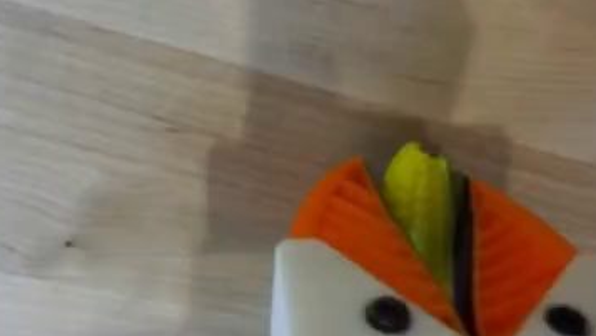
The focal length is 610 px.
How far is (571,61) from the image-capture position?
209 mm

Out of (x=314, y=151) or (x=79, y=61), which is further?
(x=314, y=151)

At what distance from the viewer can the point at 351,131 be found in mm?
206

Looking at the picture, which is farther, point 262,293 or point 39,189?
point 262,293

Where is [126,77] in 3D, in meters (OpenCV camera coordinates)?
(-0.054, -0.028, 0.187)

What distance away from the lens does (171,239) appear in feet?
0.693

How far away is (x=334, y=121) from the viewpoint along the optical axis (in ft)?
0.668

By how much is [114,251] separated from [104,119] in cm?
4.8

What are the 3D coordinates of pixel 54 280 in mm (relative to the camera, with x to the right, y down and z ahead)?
(-86, 39, 210)

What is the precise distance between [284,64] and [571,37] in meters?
0.096

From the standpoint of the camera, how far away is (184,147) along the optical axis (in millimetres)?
199

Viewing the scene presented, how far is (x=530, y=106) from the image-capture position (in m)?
0.213

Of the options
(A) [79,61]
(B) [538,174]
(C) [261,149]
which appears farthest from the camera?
(B) [538,174]

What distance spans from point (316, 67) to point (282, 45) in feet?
0.043

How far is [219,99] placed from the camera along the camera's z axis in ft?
0.638

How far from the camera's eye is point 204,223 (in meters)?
0.211

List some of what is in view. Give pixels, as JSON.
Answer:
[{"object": "vegetable", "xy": [418, 199]}]

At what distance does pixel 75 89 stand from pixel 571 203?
0.180 m
